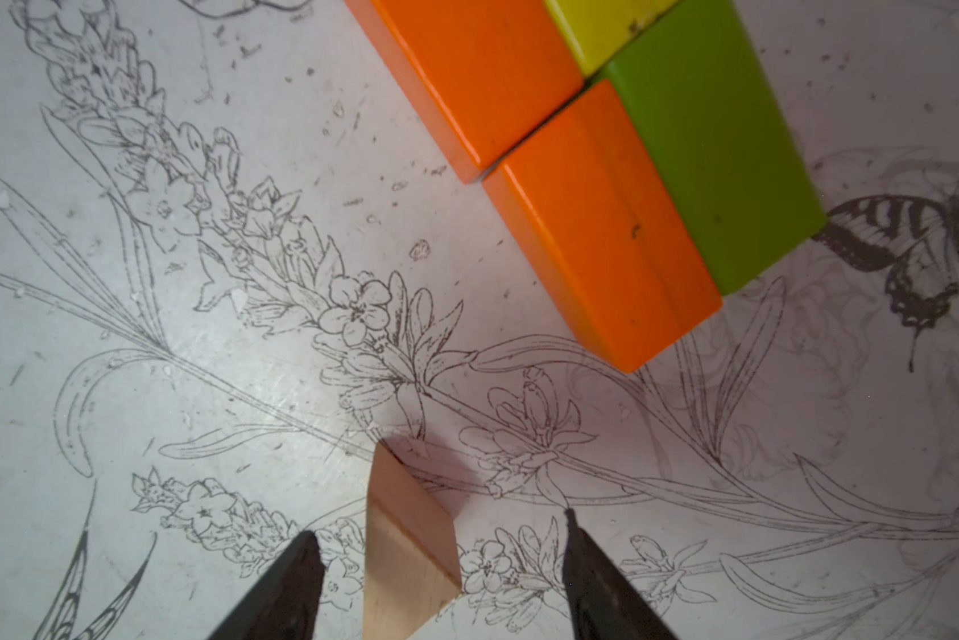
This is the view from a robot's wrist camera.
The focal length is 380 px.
left or right to line up w/ the tan triangle? -> Left.
how much further does the gripper need to advance to be level with the tan triangle
Measure in centimeters. -> Estimated 0.7 cm.
The tan triangle: how far above or below the gripper axis, as the wrist camera sees it? Measure in centimeters. -> Jog 1.6 cm down.
